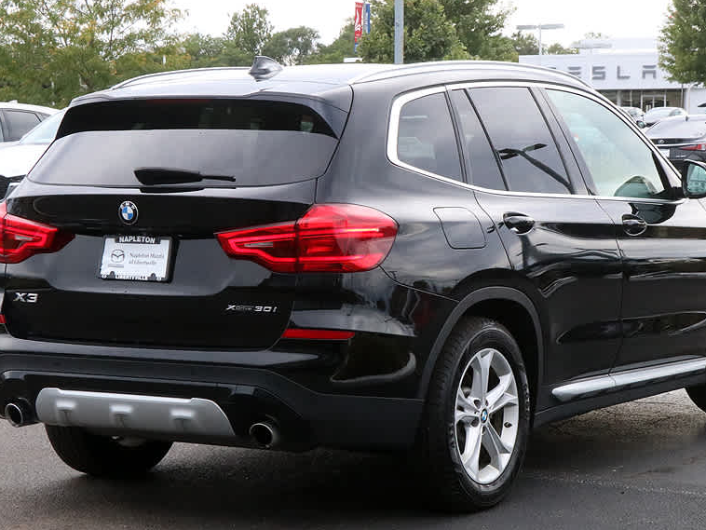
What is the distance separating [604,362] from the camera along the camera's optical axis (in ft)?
20.2

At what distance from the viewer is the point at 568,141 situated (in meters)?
6.28

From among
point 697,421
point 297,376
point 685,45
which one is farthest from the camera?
point 685,45

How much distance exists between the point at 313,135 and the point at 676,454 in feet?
8.40

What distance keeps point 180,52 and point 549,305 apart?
33.5 metres

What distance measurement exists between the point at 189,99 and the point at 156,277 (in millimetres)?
725

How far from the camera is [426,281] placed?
16.9 feet

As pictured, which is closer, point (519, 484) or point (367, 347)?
point (367, 347)

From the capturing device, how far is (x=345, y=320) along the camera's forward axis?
4.97m

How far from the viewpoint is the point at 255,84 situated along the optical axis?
547 cm

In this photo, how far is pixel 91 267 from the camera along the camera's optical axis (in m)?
5.29

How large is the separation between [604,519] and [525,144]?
1646mm

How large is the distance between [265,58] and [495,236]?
124cm

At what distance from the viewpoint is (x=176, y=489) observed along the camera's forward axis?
236 inches

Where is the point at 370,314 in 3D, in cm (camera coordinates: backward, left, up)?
(-500, -6, -18)

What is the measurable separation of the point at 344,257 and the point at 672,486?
75.9 inches

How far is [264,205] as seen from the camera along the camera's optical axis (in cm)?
501

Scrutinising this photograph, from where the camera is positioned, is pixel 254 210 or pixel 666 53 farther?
pixel 666 53

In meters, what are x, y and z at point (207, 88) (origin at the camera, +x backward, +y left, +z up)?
(-5.47, 0.57, 0.69)

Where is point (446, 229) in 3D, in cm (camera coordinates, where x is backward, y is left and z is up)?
(-530, -35, 13)

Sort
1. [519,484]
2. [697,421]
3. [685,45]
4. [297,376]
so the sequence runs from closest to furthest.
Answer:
1. [297,376]
2. [519,484]
3. [697,421]
4. [685,45]

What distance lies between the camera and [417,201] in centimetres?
527
